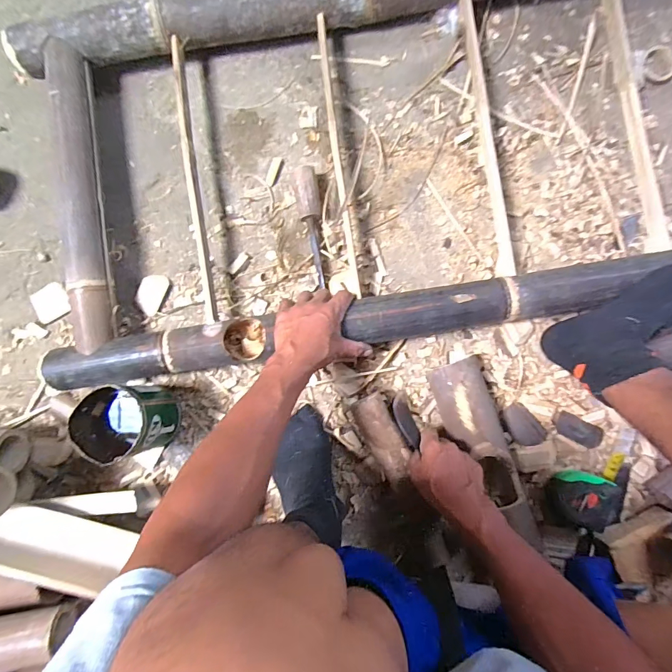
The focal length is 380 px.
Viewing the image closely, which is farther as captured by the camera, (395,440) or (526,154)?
(526,154)

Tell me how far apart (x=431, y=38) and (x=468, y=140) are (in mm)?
180

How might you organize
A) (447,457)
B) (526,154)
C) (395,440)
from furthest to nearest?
(526,154) → (395,440) → (447,457)

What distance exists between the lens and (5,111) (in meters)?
0.645

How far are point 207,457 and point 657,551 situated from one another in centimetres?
62.7

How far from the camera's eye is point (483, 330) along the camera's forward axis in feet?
2.021

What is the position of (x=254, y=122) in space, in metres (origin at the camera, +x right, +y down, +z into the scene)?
(-0.137, -0.356, 0.634)

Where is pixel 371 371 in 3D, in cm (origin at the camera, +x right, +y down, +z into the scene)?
(5.7, 5.7, 59.6)

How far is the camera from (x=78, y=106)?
0.570 m

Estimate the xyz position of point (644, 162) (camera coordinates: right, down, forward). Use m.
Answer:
(0.463, -0.260, 0.568)

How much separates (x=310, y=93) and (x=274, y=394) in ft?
1.696

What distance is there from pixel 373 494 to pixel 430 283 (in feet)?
1.151

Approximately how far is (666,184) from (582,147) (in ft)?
0.489

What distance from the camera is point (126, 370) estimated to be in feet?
1.778

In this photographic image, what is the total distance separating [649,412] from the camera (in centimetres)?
42.2

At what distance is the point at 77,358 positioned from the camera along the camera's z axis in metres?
0.552

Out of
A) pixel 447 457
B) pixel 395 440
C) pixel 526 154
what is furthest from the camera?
pixel 526 154

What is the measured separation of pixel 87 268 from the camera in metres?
0.550

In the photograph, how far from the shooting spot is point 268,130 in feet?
2.071

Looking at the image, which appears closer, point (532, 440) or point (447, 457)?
point (447, 457)

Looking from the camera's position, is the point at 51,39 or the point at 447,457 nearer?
the point at 447,457

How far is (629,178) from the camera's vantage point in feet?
1.995

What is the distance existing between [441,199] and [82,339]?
593 mm
